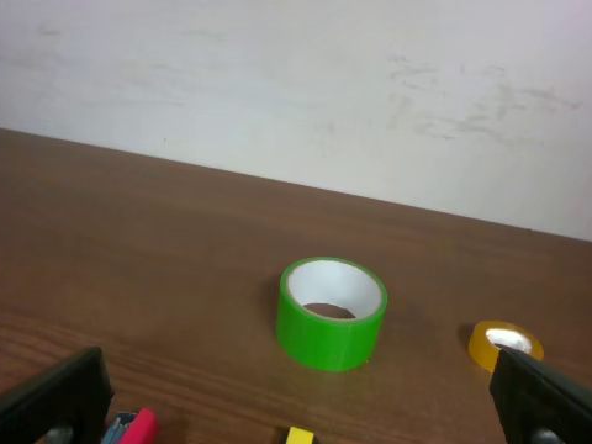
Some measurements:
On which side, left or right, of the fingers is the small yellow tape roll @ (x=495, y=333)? From what I can see, right.
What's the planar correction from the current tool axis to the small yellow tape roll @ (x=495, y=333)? It's 17.1 cm right and 17.0 cm down in the gripper's frame.
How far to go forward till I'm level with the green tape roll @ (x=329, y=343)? I'd say 16.7 cm.
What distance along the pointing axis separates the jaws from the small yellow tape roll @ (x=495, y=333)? 21.3 cm forward.
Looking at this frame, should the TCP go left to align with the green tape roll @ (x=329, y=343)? No
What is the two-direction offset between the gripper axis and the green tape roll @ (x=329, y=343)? The in-plane displacement from the gripper axis to the green tape roll @ (x=329, y=343) amounts to 1.9 cm right and 14.0 cm down.
